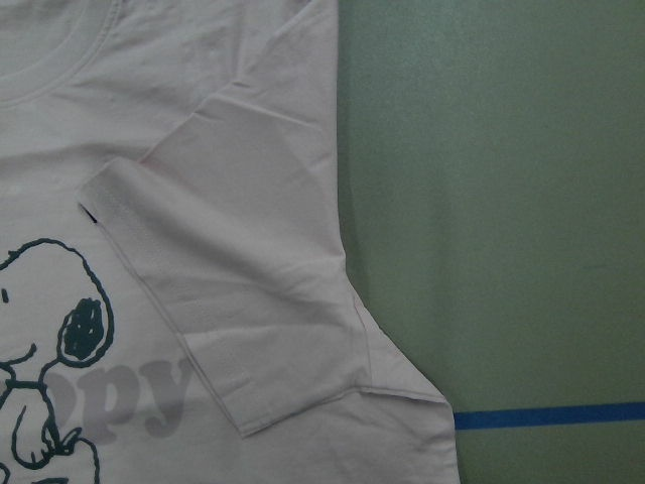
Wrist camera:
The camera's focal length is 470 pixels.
The spot at pixel (443,421) is at a depth of 260 mm.
The z-distance from the camera to the spot at pixel (228,232) is 271 mm.
The camera is separated from the spot at pixel (167,42) by 281 mm.
The 3D distance between the spot at pixel (459,148) and the spot at pixel (228,232) comes to 142 mm.
The picture puts the spot at pixel (459,148) at a depth of 269 mm.
The actual distance between the spot at pixel (167,42) and the spot at pixel (187,195) is close to 94 mm.
The range from the camera to the spot at pixel (187,195) is 275 mm.
The spot at pixel (31,173) has a depth from the camera of 282 mm.
